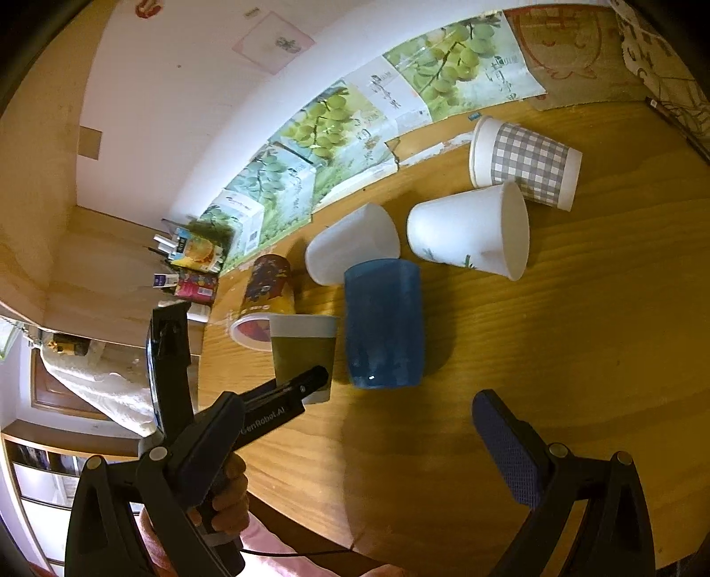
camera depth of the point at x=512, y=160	15.1 cm
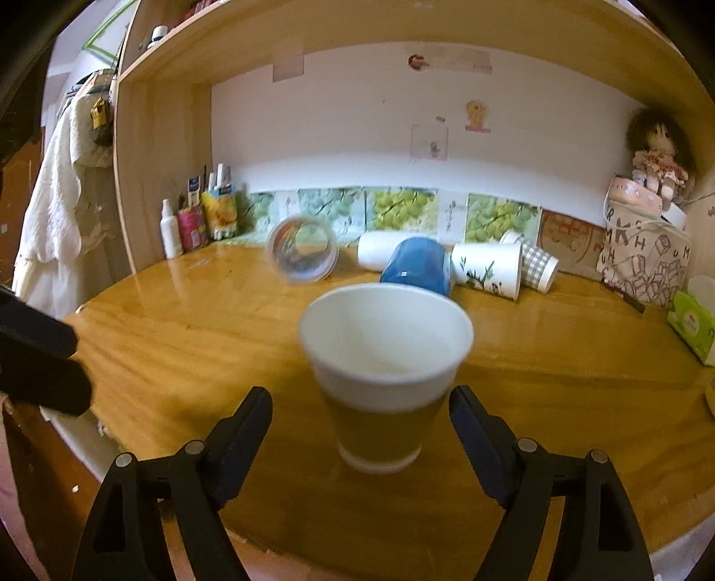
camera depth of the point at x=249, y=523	10.0 cm
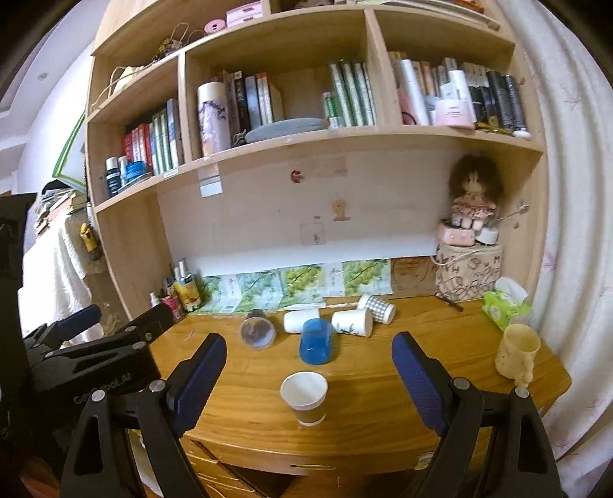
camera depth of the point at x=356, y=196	65.5 cm
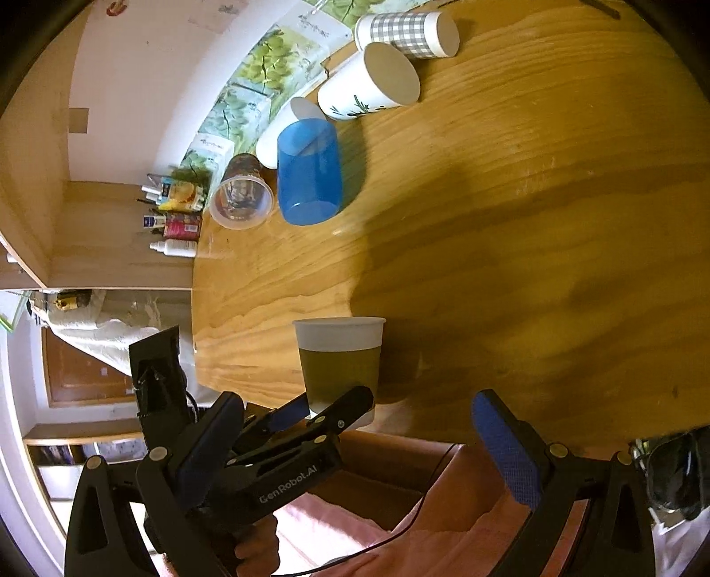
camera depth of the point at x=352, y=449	121.4 cm
